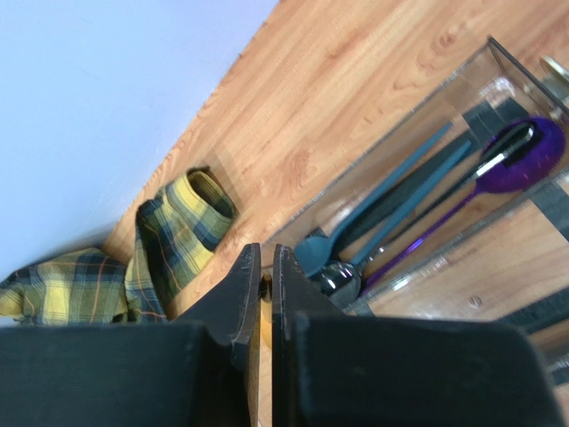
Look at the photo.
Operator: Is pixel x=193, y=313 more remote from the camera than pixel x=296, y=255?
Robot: No
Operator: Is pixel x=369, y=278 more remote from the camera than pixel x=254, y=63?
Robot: No
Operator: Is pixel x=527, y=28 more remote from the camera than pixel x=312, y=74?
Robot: No
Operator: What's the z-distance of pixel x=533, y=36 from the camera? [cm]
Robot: 25.4 centimeters
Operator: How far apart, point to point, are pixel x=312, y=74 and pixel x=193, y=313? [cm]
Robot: 31.1 centimeters
